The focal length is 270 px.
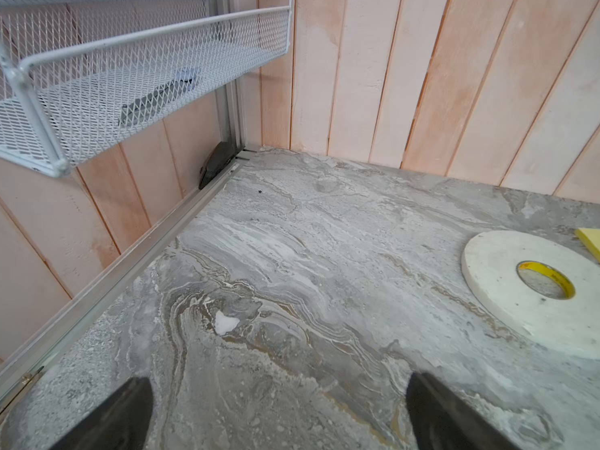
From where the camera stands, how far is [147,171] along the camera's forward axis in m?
0.337

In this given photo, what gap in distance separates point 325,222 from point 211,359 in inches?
7.19

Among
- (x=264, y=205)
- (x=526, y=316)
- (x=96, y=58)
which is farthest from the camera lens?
(x=264, y=205)

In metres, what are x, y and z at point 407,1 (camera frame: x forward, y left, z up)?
(0.327, -0.122, 0.240)

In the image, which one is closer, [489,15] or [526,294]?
[526,294]

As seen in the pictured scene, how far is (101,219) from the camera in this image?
290mm

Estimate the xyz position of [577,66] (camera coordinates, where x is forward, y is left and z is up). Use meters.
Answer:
(0.319, -0.296, 0.159)

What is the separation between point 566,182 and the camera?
37.7cm

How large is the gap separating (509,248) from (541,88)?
18.9cm

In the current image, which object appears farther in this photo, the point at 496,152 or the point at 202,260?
the point at 496,152

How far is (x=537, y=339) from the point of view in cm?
22.0

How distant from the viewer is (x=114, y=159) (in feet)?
0.952

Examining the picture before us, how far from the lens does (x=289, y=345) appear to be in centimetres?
20.6

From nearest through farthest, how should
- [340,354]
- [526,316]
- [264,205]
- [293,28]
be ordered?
1. [340,354]
2. [526,316]
3. [264,205]
4. [293,28]

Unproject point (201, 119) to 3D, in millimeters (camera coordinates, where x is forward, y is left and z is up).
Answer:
(409, 154, 151)

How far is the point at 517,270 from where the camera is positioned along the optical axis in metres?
0.266

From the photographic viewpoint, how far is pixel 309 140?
446mm

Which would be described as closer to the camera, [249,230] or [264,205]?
[249,230]

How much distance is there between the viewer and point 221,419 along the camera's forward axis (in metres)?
0.167

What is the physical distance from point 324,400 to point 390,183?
0.286 metres

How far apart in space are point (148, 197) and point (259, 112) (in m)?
0.216

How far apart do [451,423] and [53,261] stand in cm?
33.6

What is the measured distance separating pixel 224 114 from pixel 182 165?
109 mm
